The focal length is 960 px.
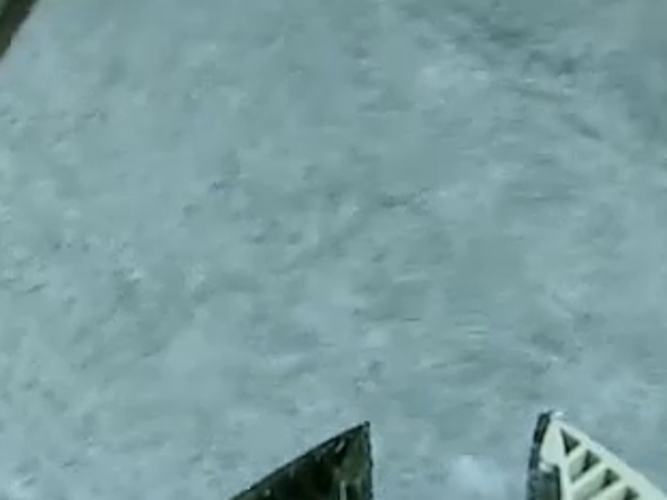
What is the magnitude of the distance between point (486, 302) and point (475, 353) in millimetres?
12

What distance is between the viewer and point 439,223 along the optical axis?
22.2 cm

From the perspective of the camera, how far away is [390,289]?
8.77 inches

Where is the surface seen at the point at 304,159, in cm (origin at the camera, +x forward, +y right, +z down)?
(24.2, -0.7, -2.2)

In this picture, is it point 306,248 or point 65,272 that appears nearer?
point 306,248

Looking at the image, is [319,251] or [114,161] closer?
[319,251]

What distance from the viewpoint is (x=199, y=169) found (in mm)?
255

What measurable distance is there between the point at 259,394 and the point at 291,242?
0.123 feet

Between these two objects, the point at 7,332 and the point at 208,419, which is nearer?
the point at 208,419

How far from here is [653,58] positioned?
0.687 ft

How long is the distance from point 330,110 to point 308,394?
7.0cm

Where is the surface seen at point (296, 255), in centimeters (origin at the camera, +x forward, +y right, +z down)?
(23.6, -0.9, 0.1)

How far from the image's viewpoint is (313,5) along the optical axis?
25.3 centimetres

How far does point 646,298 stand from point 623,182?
0.086 feet

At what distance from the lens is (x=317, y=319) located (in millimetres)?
229

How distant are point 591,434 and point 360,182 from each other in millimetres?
82

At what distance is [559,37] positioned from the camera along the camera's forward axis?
22.1cm

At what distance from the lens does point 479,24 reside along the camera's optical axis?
0.230m

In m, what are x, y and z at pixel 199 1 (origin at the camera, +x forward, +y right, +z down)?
(0.270, -0.035, -0.066)

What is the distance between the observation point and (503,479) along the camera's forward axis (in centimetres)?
20.0
